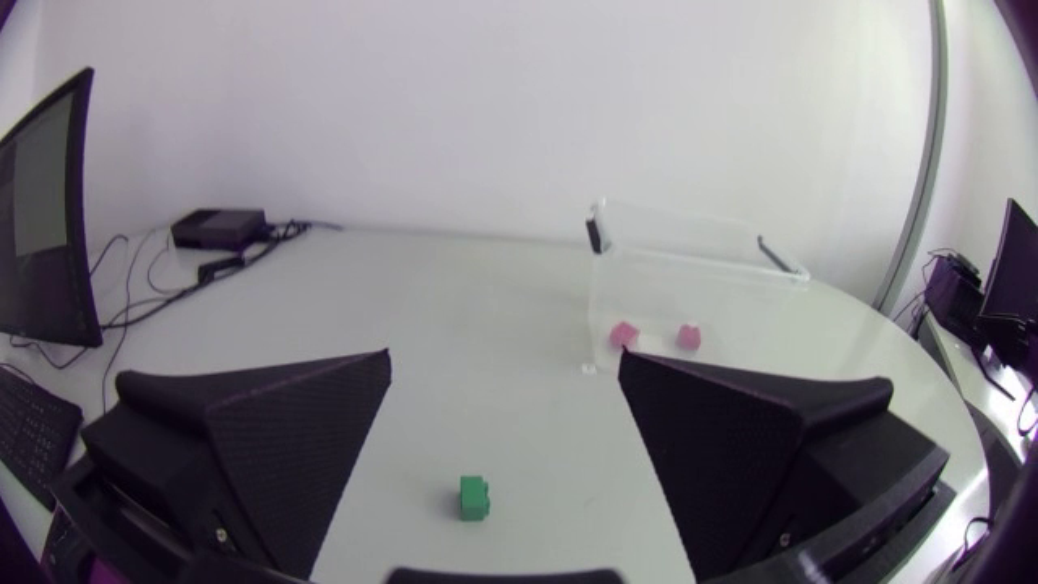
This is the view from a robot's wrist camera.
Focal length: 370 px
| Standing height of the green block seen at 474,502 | 3.4 centimetres |
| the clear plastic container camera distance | 35.5 centimetres |
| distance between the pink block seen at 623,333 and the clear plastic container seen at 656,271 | 9.6 centimetres |
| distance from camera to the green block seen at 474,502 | 25.1 centimetres |
